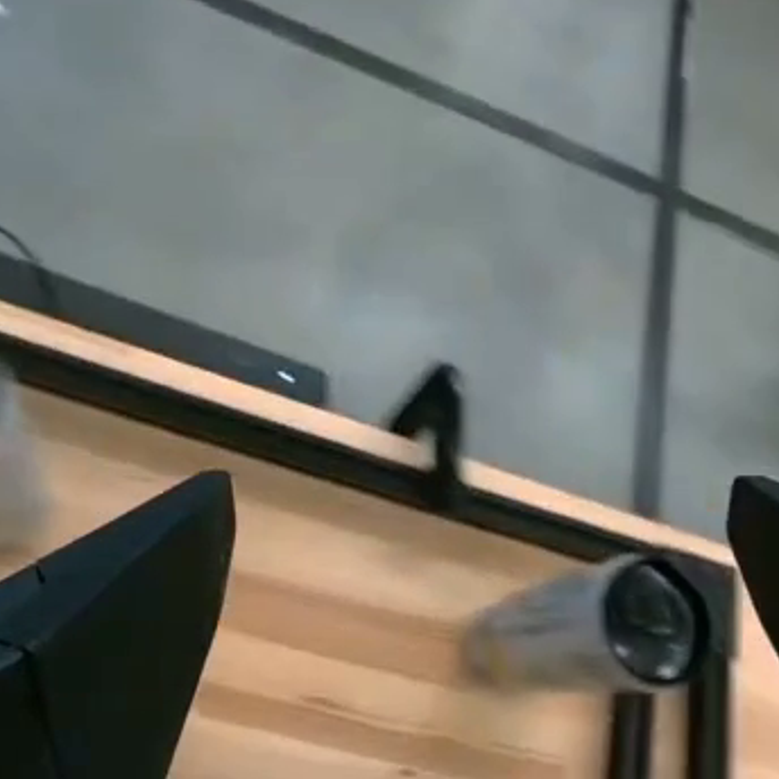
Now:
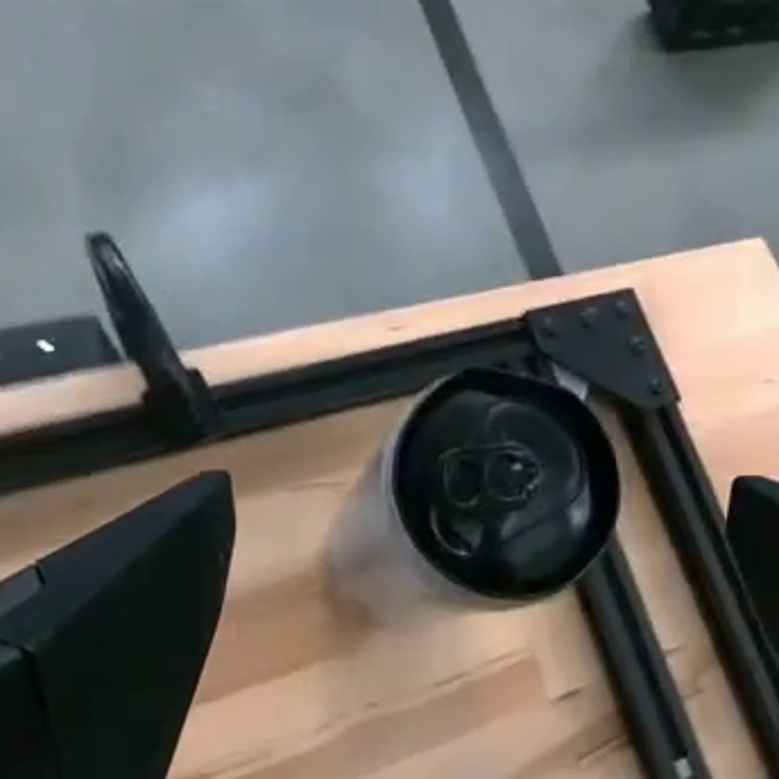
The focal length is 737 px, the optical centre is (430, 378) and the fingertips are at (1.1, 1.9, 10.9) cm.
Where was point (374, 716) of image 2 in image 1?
[451, 737]
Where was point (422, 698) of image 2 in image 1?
[483, 746]
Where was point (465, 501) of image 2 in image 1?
[637, 620]
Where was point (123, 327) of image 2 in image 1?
[441, 426]
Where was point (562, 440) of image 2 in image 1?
[689, 619]
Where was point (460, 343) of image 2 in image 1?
[613, 540]
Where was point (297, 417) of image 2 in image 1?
[498, 530]
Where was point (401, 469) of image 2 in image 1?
[610, 590]
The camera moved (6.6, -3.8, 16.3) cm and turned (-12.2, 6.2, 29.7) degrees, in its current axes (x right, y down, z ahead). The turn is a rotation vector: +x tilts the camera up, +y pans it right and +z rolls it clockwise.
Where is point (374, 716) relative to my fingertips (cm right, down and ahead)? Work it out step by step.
Match in image 1: (451, 737)
Lens distortion: small
With the camera's turn undone = (451, 737) rotated by (12.2, -6.2, -29.7) degrees = (499, 530)
Parallax in y = 530 - 716 = -186 px
Pixels from centre = 530 - 378 = 152 px
Depth = (focal length * move down - pixels from centre * move ahead) / parallax = (737 * (-3.8) - 152 * 16.3) / (-186) = (-2800.6 - 2477.6) / (-186) = -5278.2 / (-186) = 28.4 cm
Right of the camera = (x - centre x) * depth / focal length = (374 - 430) * 28.4 / 737 = -2.2 cm
Down from the camera = (y - centre y) * depth / focal length = (716 - 378) * 28.4 / 737 = 13.0 cm
Offset = (right, down, depth) - fingertips = (-2.2, 13.0, 28.4) - (1.1, 1.9, 10.9) = (-3.3, 11.1, 17.5) cm
Would closing now pinch that exact spot? no
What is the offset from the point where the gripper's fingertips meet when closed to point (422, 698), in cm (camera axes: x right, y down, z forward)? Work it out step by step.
Match in image 1: (483, 746)
Lens distortion: small
With the camera's turn undone = (483, 746) rotated by (12.2, -6.2, -29.7) degrees = (528, 522)
Parallax in y = 522 - 698 = -176 px
Pixels from centre = 522 - 378 = 144 px
Depth = (focal length * move down - pixels from centre * move ahead) / parallax = (737 * (-3.8) - 144 * 16.3) / (-176) = (-2800.6 - 2347.2) / (-176) = -5147.8 / (-176) = 29.2 cm
Right of the camera = (x - centre x) * depth / focal length = (422 - 430) * 29.2 / 737 = -0.3 cm
Down from the camera = (y - centre y) * depth / focal length = (698 - 378) * 29.2 / 737 = 12.7 cm
Offset = (right, down, depth) - fingertips = (-0.3, 12.7, 29.2) - (1.1, 1.9, 10.9) = (-1.4, 10.8, 18.3) cm
Would closing now pinch that exact spot? no
